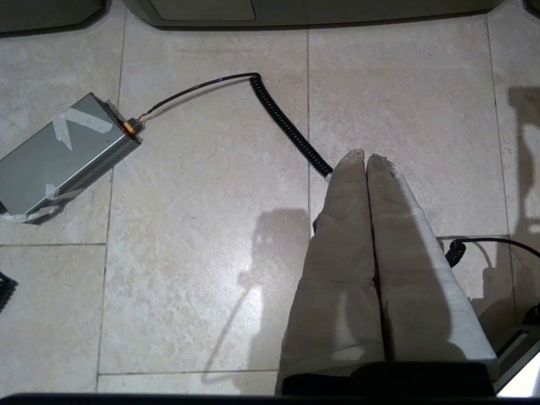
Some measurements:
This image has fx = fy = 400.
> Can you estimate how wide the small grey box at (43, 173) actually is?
Around 0.110 meters
